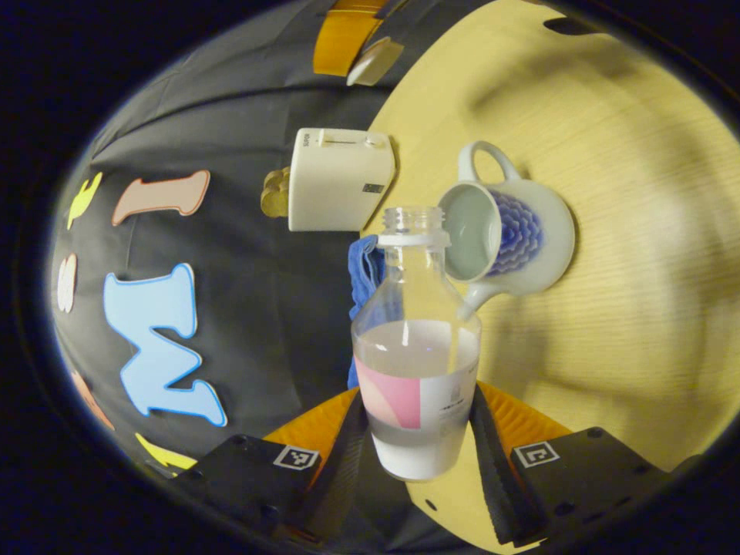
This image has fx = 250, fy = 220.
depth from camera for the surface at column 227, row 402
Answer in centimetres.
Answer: The surface at column 227, row 402 sits about 37.1 centimeters away.
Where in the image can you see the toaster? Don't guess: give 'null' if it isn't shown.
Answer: column 338, row 179
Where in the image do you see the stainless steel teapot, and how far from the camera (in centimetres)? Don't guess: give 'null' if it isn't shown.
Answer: null
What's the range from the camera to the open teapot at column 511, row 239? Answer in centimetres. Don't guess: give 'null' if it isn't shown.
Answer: The camera is 10.2 centimeters from the open teapot at column 511, row 239.
